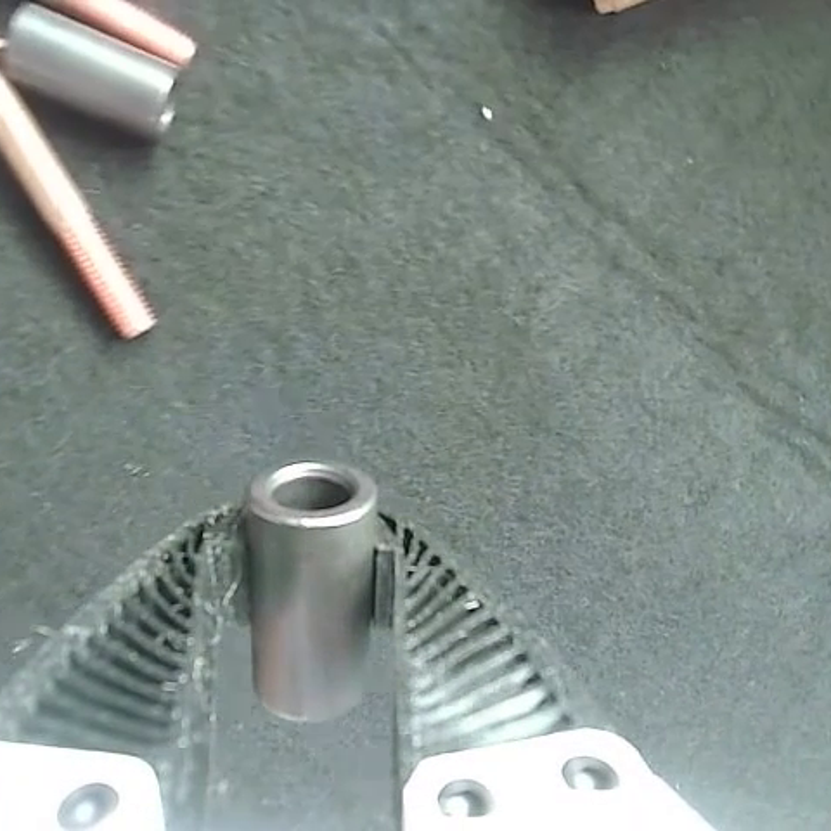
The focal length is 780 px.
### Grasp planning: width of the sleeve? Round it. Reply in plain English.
Edge to edge, the sleeve spans 0.02m.

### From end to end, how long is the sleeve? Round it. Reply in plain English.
The actual length of the sleeve is close to 0.04m.

